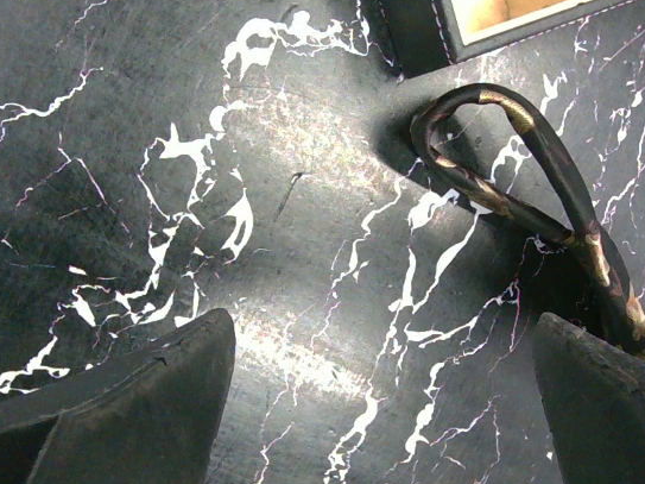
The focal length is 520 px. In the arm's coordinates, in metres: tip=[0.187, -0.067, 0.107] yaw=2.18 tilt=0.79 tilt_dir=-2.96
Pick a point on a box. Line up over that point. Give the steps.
Box: pixel (460, 14)
Where the gripper would land: (304, 268)
Error right in the image: about 0.049 m
Error up in the image: about 0.102 m
Image right, in the arm's axes = (cos(yaw), sin(yaw)) = (cos(2.18), sin(2.18)) = (-0.572, 0.820)
Image up, in the arm's axes = (-sin(yaw), cos(yaw)) = (-0.820, -0.572)
Move = error right * image right + error up * image up = 0.049 * (-0.572, 0.820) + 0.102 * (-0.820, -0.572) = (-0.112, -0.018) m
Goal = tip + move = (0.187, -0.067) + (-0.112, -0.018) = (0.075, -0.085) m
Length of the move = sqrt((-0.112)^2 + (-0.018)^2) = 0.113 m
Lined up already (within 0.02 m)? 0.113 >= 0.02, so no
